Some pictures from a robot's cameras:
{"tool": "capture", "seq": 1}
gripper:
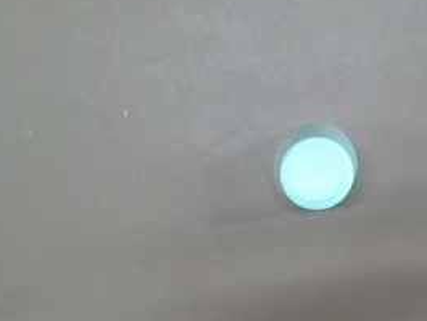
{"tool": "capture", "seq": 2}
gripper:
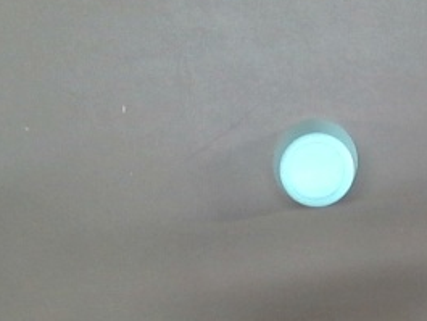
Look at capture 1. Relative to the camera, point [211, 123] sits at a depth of 560mm.
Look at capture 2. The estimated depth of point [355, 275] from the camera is 548mm.
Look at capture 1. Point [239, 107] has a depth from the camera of 556mm.
